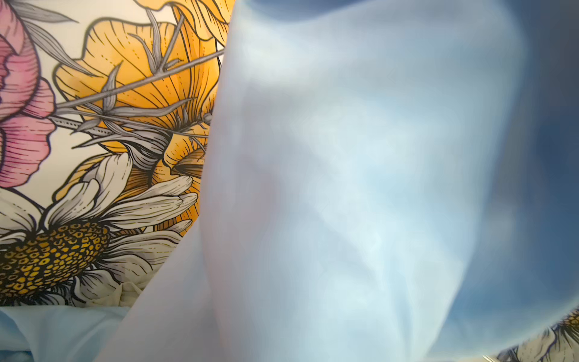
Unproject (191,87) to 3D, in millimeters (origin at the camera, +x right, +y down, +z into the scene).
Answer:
(-116, -104, 260)

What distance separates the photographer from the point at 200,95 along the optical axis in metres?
0.272

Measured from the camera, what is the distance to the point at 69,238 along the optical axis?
0.235 m

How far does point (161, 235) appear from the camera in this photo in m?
0.326

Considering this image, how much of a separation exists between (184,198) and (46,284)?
0.172 meters

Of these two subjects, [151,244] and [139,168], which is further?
[151,244]

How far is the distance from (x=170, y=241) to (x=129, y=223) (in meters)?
0.081

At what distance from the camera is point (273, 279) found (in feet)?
0.353

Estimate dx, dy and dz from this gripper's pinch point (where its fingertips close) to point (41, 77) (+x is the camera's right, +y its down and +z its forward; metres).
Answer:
(-0.201, -0.127, 0.075)

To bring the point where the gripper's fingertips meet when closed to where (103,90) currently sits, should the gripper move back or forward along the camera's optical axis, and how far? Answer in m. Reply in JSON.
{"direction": "forward", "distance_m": 0.107}

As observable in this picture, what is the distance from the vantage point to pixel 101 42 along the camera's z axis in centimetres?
18.5

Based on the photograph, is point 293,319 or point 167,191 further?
point 167,191

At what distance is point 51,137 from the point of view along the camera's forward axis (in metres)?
0.189

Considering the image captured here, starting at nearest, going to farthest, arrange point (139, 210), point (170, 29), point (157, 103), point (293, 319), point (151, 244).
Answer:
point (293, 319) < point (170, 29) < point (157, 103) < point (139, 210) < point (151, 244)

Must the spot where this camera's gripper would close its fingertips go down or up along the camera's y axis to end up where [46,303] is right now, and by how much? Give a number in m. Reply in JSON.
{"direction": "down", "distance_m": 0.097}

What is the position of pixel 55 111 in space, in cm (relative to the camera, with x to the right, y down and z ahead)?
(-20.6, -5.3, 18.4)

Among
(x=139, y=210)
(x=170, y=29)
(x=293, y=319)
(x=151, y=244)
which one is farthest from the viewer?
(x=151, y=244)

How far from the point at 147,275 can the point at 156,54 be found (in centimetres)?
31.5

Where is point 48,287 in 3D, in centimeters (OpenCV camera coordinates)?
(-28.0, 12.7, 24.2)

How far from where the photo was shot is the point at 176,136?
0.274 metres

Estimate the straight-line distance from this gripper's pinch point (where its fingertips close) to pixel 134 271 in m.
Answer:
0.337

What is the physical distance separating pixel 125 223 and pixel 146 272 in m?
0.112

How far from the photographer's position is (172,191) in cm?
30.7

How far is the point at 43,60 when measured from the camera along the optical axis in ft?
0.545

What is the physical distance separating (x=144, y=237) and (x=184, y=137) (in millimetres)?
157

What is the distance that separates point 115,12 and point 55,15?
0.137 feet

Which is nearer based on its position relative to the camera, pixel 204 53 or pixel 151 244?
pixel 204 53
